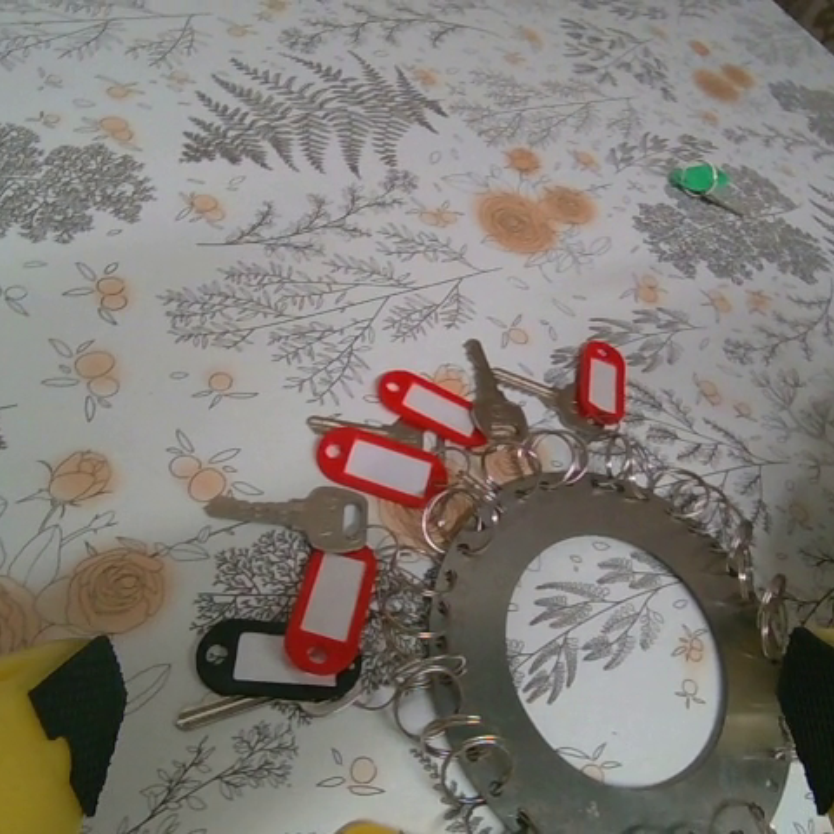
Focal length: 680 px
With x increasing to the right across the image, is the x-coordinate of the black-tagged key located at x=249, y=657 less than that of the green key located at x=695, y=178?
yes
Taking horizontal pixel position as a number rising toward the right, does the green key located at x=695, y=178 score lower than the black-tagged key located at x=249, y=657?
no
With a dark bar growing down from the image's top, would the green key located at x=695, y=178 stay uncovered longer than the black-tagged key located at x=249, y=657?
no
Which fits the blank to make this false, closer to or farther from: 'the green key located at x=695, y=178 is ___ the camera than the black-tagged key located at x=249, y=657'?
closer to
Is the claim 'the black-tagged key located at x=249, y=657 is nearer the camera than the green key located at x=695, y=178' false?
no
